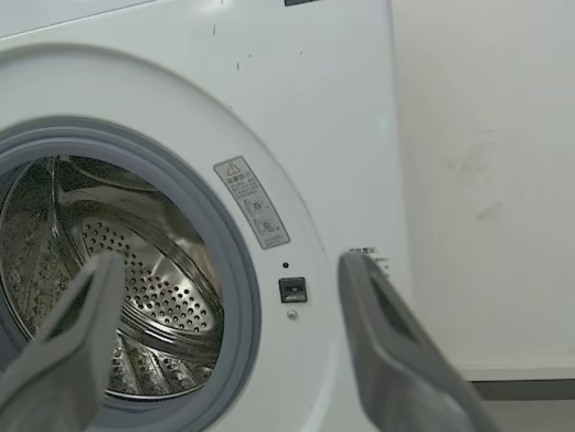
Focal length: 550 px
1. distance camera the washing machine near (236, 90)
411 mm
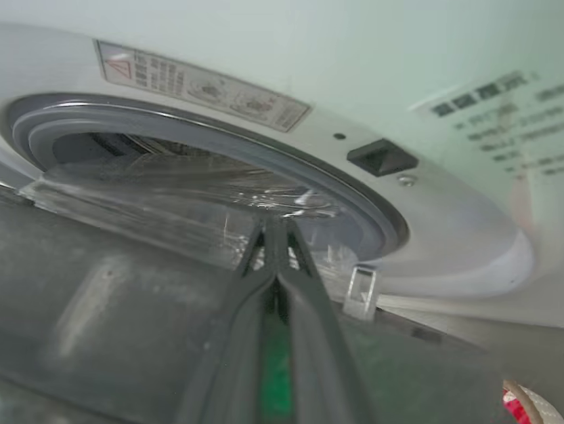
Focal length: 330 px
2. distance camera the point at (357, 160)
159 mm
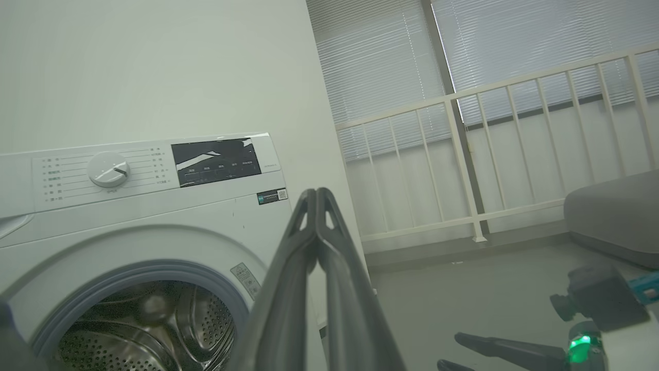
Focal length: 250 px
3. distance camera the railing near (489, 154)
1851 mm
